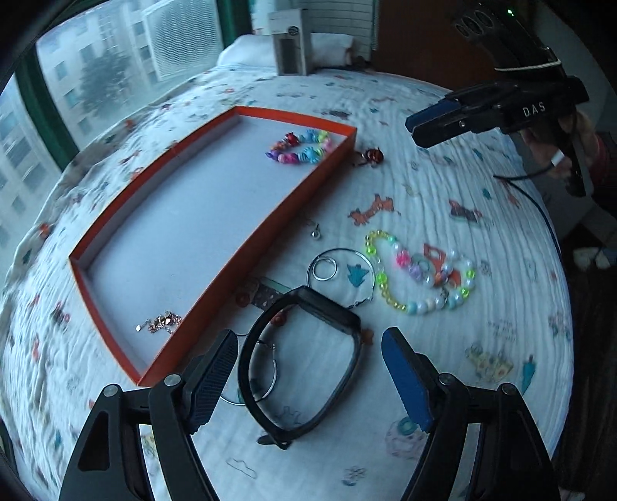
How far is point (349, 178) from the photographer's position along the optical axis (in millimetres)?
223

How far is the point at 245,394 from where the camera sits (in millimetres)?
120

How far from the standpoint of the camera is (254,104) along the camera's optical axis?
0.335 metres

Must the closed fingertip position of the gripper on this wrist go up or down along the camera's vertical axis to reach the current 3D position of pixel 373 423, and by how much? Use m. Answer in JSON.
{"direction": "down", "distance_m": 0.062}

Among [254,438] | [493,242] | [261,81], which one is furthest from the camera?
[261,81]

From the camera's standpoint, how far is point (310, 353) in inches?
5.75

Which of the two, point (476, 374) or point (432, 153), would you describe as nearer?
point (476, 374)

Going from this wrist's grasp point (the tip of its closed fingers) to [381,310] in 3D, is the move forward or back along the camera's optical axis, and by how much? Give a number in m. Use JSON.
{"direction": "forward", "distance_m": 0.026}

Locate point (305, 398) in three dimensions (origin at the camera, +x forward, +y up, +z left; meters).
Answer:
(0.132, -0.081, 0.002)

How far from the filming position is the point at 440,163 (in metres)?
0.235

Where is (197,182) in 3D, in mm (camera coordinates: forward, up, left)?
(231, 95, 124)

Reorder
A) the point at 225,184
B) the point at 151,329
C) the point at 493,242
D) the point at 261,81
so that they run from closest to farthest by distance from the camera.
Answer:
the point at 151,329, the point at 493,242, the point at 225,184, the point at 261,81

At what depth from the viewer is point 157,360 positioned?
0.116m

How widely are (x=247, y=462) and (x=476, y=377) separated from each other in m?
0.166

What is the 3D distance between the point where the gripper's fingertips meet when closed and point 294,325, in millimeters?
27

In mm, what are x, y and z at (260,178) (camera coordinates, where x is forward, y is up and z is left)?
(226, 91, 49)

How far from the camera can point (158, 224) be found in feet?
0.675

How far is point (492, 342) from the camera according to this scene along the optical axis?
136mm

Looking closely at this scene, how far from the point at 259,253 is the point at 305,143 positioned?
0.524 ft

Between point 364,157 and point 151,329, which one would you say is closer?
point 151,329

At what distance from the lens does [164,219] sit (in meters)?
0.208

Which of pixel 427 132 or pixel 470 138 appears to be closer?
pixel 427 132

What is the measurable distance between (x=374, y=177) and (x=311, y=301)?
0.154m

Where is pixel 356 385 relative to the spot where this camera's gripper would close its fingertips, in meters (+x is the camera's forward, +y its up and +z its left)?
(0.003, -0.039, -0.030)

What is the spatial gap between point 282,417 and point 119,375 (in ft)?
0.464

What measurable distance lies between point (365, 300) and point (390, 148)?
0.199m

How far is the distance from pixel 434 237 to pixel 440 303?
0.063m
